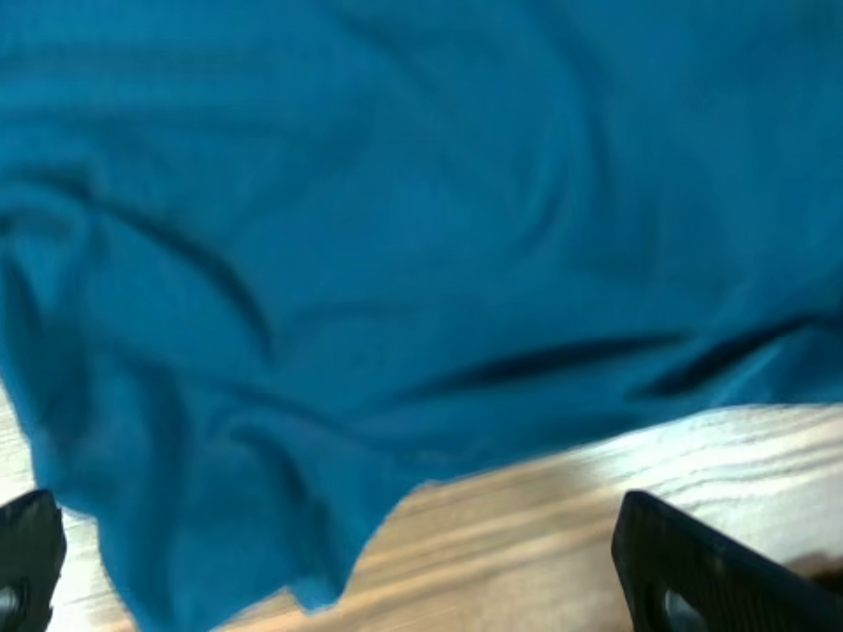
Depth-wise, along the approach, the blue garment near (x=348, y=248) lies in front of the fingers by 222 mm.
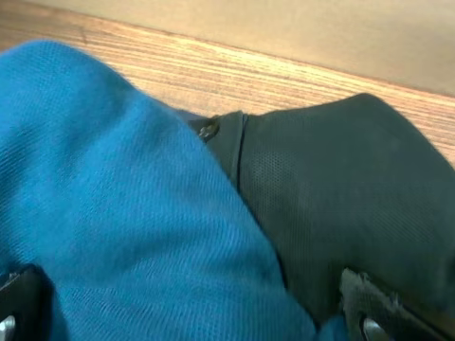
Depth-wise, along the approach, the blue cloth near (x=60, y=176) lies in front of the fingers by 13 mm.
